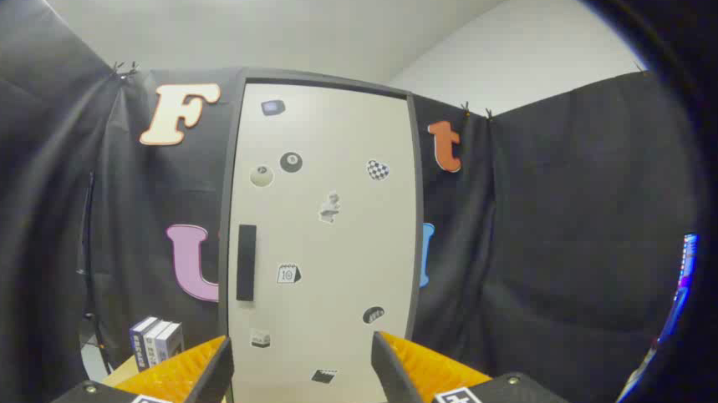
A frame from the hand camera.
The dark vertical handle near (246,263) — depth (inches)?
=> 17.3 inches.
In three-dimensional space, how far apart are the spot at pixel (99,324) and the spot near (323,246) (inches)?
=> 39.5 inches.
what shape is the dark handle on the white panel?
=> a tall, thin rectangle
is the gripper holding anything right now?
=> no, nothing
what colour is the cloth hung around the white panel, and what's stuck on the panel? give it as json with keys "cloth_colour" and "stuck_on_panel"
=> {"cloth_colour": "black", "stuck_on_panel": "stickers"}
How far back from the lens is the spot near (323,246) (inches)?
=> 19.6 inches.
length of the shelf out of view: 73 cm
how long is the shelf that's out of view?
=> 73 cm
